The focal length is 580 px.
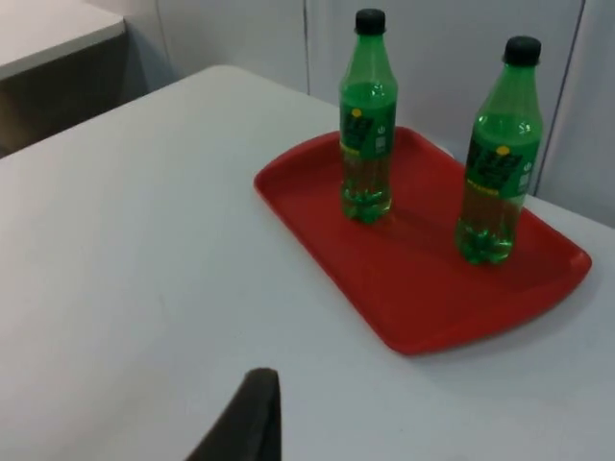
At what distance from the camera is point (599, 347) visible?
55.7 cm

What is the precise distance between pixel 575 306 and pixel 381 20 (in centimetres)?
34.3

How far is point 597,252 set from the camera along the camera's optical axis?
0.655m

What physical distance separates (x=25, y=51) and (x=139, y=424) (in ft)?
3.028

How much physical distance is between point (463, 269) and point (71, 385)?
0.414m

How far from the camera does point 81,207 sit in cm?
76.6

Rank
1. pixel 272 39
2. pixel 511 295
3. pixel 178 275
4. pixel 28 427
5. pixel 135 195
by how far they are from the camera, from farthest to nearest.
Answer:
pixel 272 39
pixel 135 195
pixel 178 275
pixel 511 295
pixel 28 427

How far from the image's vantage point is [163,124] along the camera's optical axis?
0.922 metres

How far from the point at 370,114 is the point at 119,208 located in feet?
1.166

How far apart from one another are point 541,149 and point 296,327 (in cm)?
38.7

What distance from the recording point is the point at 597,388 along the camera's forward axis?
522 millimetres

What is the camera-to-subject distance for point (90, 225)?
738 mm

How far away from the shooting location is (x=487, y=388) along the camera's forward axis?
20.77 inches

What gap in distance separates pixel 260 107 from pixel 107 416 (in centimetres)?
57.8

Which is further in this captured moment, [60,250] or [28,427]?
[60,250]

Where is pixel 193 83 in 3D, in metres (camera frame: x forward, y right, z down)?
(1.027, -0.197, -0.287)

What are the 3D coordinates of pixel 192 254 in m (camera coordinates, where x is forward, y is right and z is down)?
(0.686, -0.133, 0.009)

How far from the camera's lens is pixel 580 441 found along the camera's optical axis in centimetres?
48.5

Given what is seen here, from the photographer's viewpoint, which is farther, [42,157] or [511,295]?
[42,157]

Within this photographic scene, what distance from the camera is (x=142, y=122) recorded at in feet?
3.050

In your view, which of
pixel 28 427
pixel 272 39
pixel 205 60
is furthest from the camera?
pixel 205 60

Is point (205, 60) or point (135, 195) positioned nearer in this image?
point (135, 195)

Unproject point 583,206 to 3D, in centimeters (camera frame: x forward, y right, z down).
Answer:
(73.1, 34.3, -5.0)
